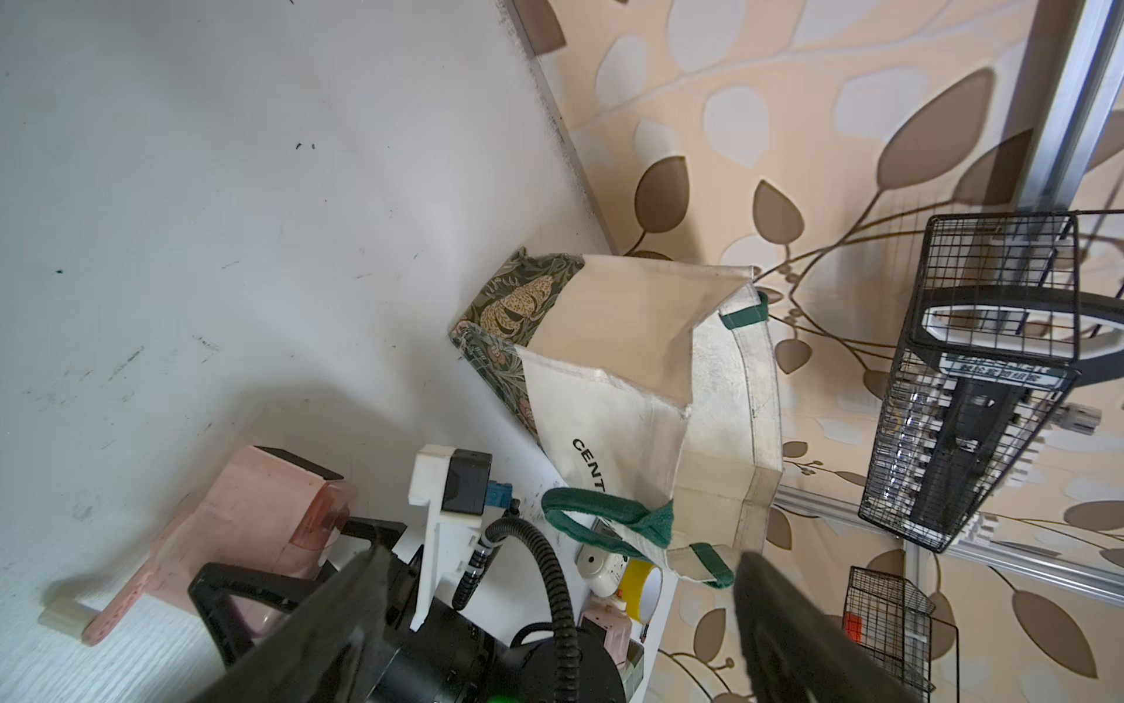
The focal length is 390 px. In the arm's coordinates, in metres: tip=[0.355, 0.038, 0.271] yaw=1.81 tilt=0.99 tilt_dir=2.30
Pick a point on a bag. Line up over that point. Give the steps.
Bag: at (622, 350)
Spot straight below the gripper: (236, 420)
Offset right in the picture ≈ 0.173 m
Offset up in the picture ≈ 0.038 m
Picture right, in the arm's axes = (cos(yaw), sin(yaw)) = (cos(1.81), sin(1.81)) = (-0.237, 0.972)
Picture up, in the arm's axes = (-sin(yaw), cos(yaw)) = (-0.972, -0.237)
Move = offset right · picture right + offset up · picture up = 0.173 · (-0.237, 0.972) + 0.038 · (-0.972, -0.237) = (-0.078, 0.159) m
New position = tip + move = (0.355, 0.038) + (-0.078, 0.159) = (0.277, 0.197) m
Length of the move = √((-0.078)² + 0.159²) = 0.177 m
Lined up already (within 0.02 m)? 0.177 ≥ 0.02, so no
